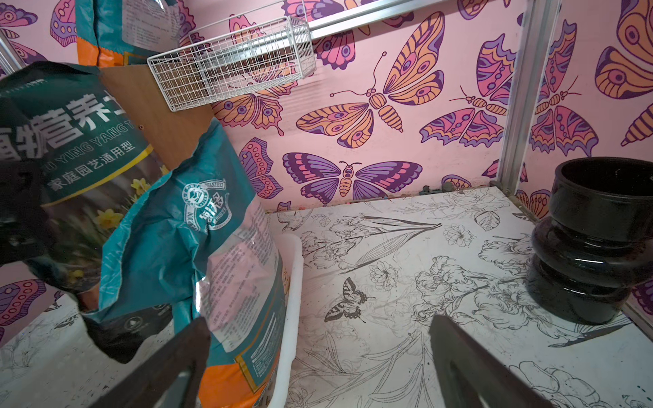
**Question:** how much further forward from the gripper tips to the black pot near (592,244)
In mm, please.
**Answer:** 152 mm

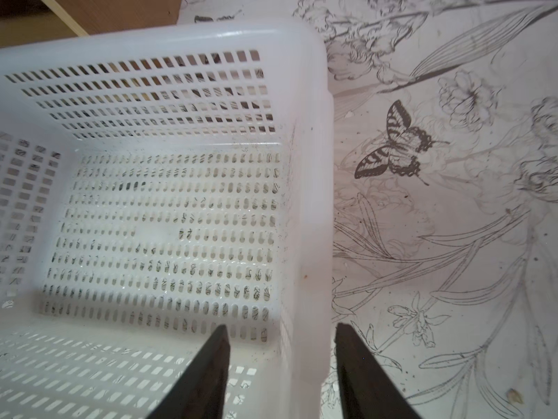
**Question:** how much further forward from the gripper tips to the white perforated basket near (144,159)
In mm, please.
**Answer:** 205 mm

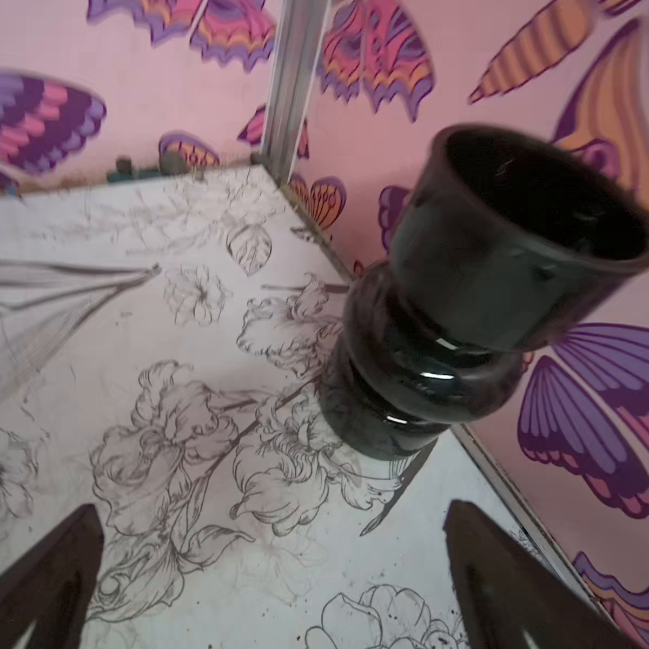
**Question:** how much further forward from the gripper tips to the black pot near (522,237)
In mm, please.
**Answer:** 58 mm

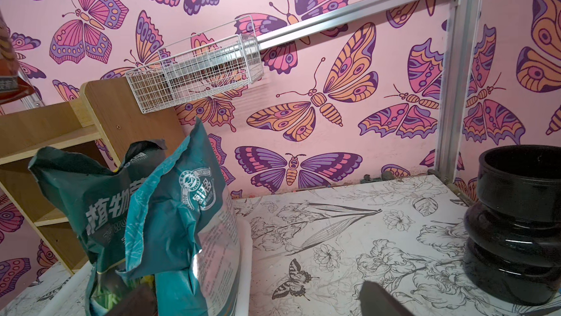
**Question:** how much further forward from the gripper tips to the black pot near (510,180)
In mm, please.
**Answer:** 155 mm

